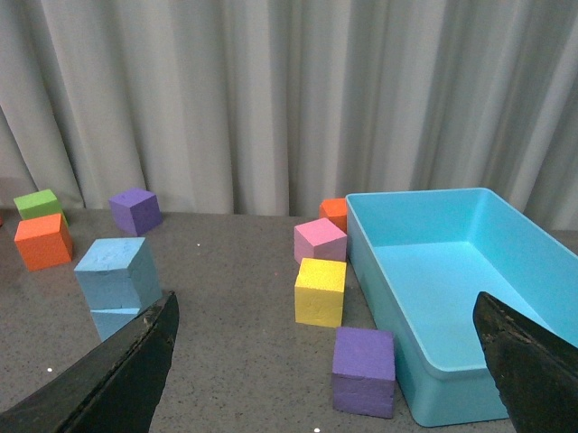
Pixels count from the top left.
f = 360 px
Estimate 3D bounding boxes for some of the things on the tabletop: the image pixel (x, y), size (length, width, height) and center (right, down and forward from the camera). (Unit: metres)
1. purple cube: [364, 372], [0.058, 0.058, 0.059], [0.073, 0.159, 0.359] m
2. yellow cube: [320, 284], [0.059, 0.050, 0.064], [0.039, 0.101, 0.457] m

